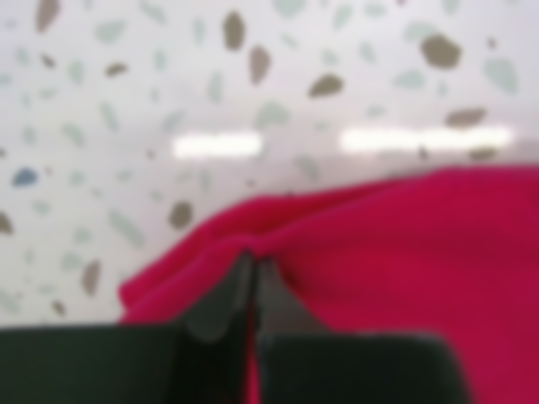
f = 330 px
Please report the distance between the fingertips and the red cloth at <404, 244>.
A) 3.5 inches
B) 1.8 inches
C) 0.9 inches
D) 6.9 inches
A
